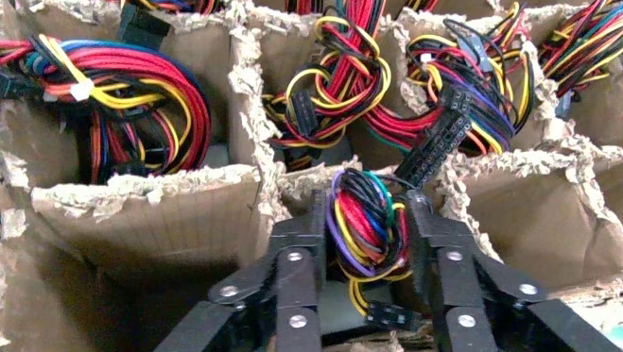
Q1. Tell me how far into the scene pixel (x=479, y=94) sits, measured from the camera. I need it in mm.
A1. About 195mm.

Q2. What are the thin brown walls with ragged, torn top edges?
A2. Cardboard dividers

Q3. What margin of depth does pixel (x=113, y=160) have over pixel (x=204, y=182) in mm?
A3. About 68mm.

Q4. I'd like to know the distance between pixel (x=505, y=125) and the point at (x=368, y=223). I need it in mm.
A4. About 111mm.

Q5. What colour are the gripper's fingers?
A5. The gripper's fingers are black.

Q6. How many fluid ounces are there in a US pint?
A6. There are 16 US fluid ounces in a US pint.

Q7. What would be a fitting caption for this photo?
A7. A robot gripper reaches for a bundle of colourful cables in a divided box.

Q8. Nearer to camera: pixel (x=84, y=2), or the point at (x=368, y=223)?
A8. The point at (x=368, y=223).

